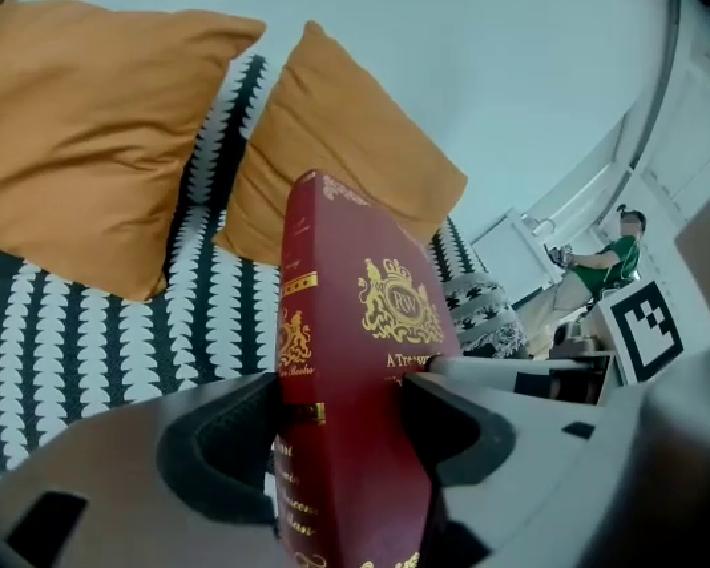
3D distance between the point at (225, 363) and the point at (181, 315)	0.086 metres.
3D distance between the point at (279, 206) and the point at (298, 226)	0.226 metres.
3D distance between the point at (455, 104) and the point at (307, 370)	0.720 metres.
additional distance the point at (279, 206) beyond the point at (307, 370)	0.216 metres.
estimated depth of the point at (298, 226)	0.097 metres.
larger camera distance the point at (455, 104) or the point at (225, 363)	The point at (455, 104).
